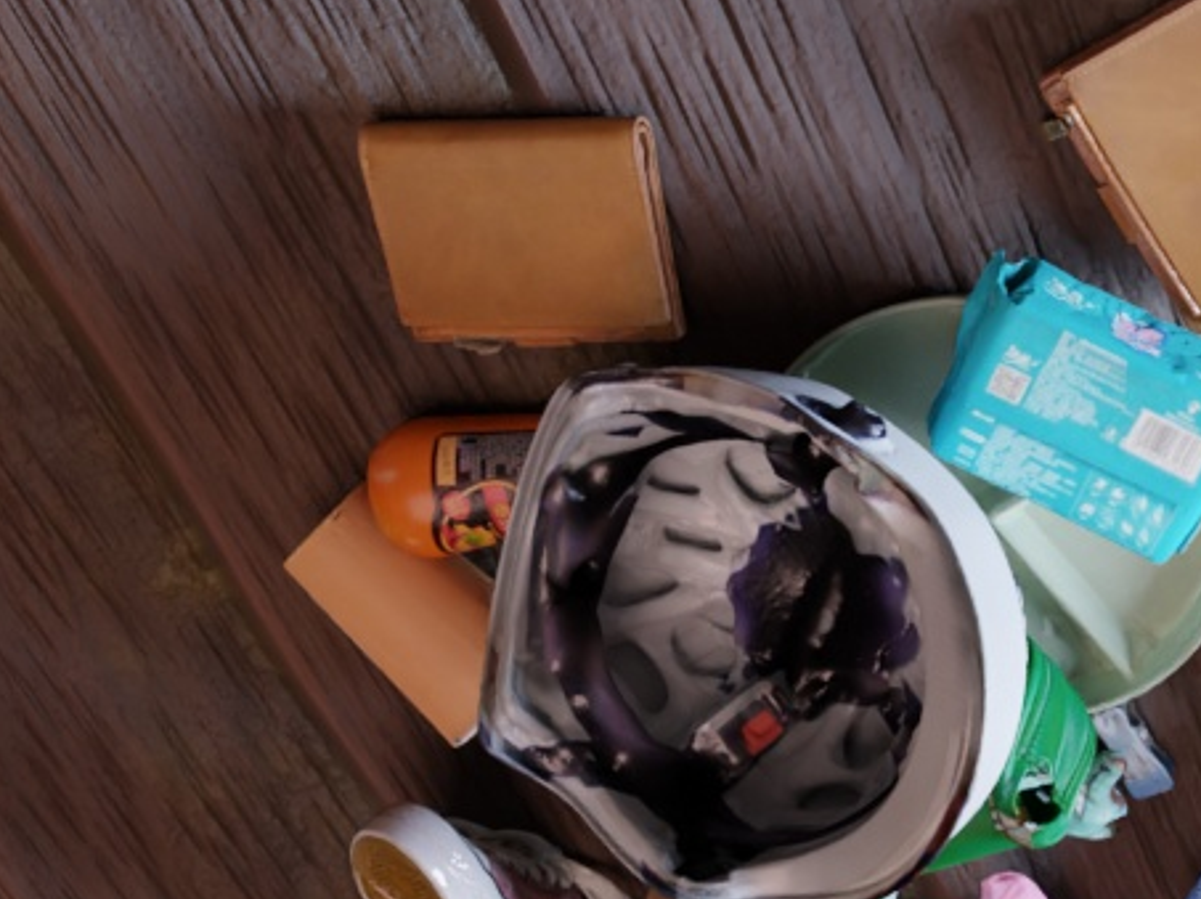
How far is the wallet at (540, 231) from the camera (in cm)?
107.5
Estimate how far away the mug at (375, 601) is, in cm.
120.0
